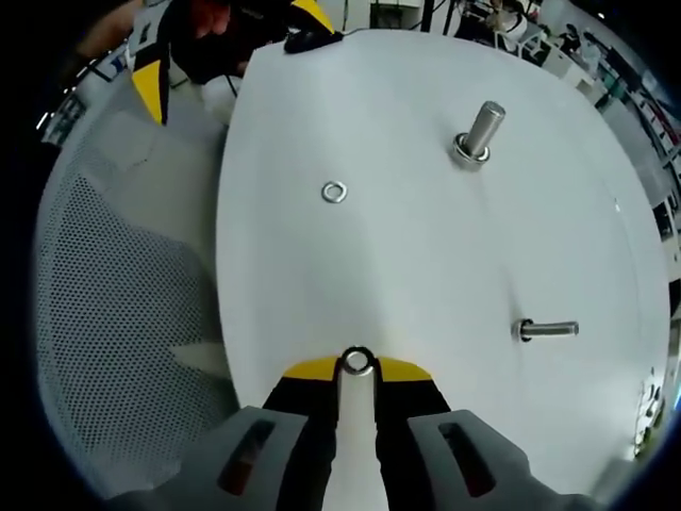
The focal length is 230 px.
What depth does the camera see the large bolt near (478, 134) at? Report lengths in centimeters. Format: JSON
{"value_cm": 13}
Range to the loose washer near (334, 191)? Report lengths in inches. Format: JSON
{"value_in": 6}
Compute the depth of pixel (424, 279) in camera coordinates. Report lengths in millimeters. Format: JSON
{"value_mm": 144}
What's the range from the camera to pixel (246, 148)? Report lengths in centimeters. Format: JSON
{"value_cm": 18}
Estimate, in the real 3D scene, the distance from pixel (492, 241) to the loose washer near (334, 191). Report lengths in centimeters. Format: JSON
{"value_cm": 13}
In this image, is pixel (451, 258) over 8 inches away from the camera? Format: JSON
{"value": false}
